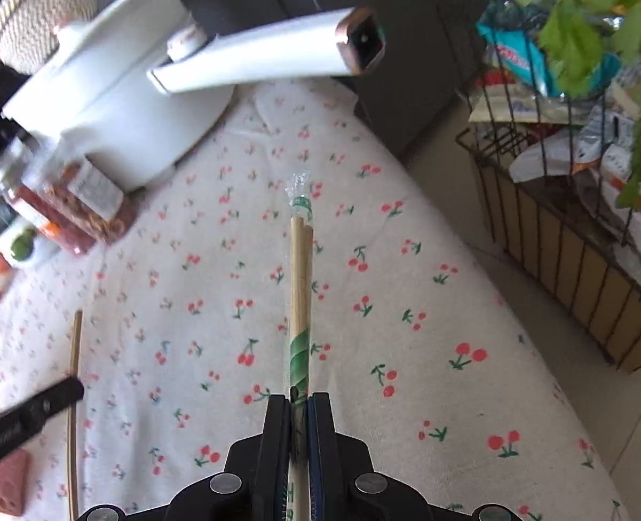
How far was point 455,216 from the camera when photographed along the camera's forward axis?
0.591m

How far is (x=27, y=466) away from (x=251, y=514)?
0.347m

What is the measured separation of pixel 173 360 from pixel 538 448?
0.737 feet

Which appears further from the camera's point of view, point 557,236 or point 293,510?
point 557,236

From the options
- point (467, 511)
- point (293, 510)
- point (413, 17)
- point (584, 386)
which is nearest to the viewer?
point (293, 510)

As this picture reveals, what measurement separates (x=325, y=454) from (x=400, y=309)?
0.137 metres

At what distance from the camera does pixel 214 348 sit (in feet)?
0.792

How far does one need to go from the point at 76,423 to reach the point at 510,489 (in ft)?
0.985

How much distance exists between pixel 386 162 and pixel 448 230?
0.267 feet

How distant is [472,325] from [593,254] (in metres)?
0.198

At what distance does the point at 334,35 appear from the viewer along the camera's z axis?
201 millimetres

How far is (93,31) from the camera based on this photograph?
0.820ft

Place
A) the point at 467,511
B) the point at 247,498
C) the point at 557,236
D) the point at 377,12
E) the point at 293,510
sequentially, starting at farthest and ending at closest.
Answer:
the point at 377,12, the point at 557,236, the point at 467,511, the point at 293,510, the point at 247,498

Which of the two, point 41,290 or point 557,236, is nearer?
point 557,236

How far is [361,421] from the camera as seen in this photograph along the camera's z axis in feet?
0.581

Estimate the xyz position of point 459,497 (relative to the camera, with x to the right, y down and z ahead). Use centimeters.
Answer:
(5.9, 9.6, 13.5)

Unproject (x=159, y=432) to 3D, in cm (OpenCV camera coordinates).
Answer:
(-10.2, 10.7, 22.1)

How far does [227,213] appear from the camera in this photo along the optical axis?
1.035 ft

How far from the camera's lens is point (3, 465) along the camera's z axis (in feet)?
0.750

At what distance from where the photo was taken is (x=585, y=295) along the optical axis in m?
0.340

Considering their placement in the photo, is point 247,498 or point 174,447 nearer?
point 247,498

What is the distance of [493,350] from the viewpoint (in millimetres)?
169

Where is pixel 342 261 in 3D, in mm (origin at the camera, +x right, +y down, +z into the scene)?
(13, 1, 239)
